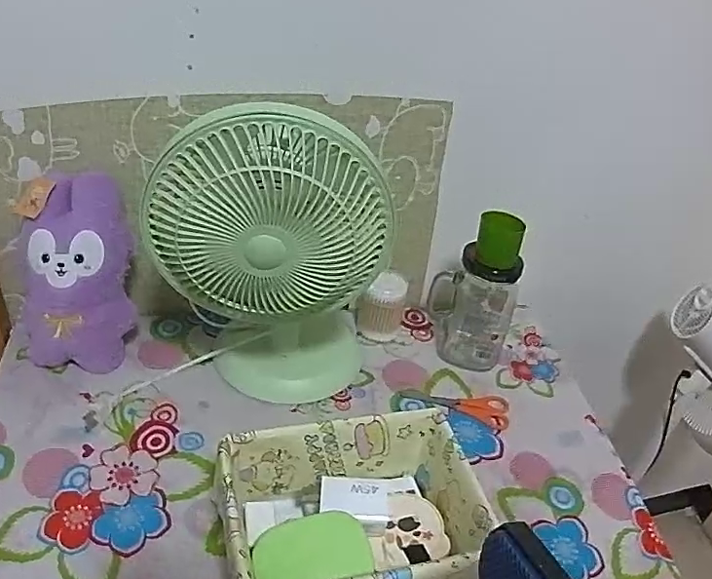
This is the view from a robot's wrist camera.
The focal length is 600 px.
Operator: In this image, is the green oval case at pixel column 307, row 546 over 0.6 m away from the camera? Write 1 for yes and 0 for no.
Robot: 0
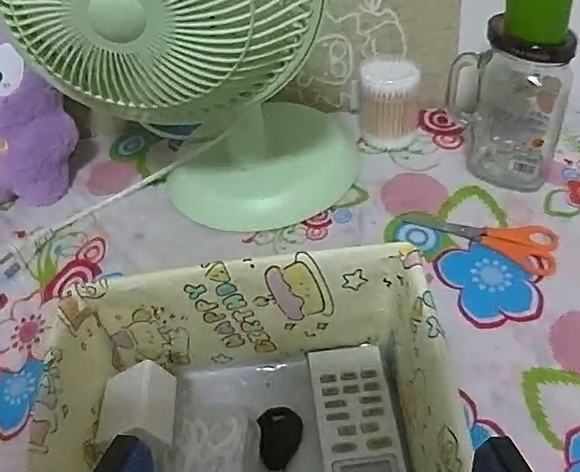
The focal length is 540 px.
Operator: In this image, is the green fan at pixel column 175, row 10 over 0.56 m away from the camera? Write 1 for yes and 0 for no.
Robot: 0
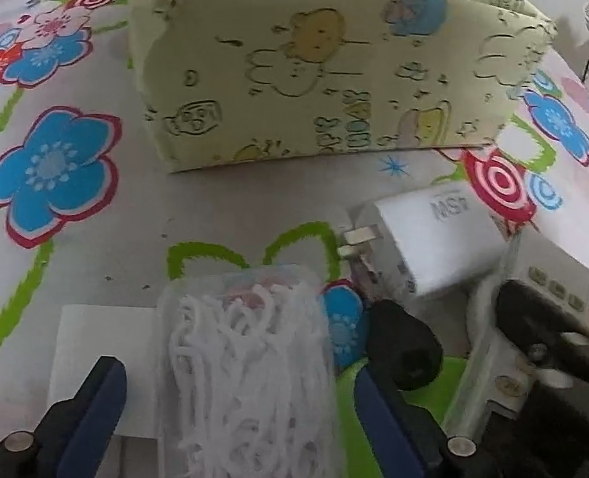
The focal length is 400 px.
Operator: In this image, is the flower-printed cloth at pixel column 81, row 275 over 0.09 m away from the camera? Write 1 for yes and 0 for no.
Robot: 1
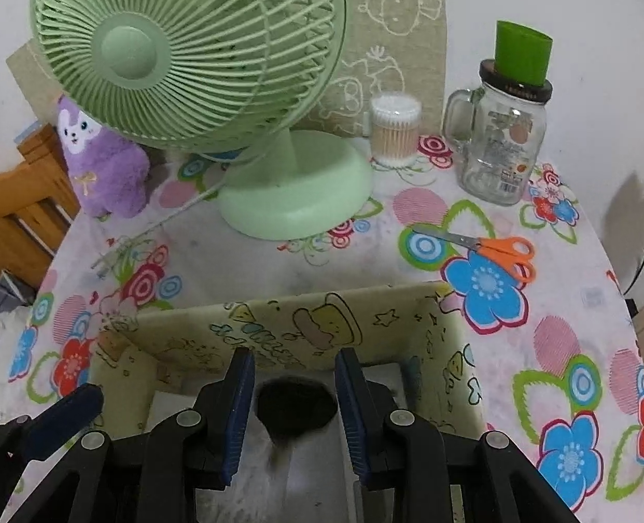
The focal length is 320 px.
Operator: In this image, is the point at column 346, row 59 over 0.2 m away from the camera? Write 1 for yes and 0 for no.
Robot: 1
